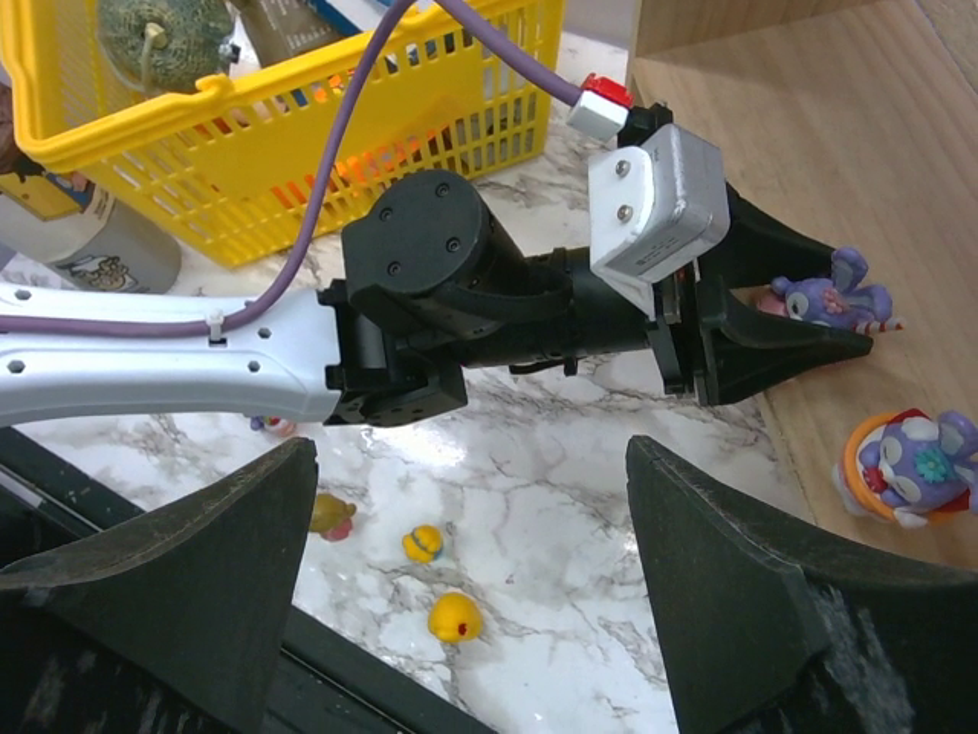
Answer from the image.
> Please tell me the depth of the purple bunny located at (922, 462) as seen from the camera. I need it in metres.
0.244
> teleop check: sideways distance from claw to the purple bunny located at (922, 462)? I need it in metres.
right 0.183
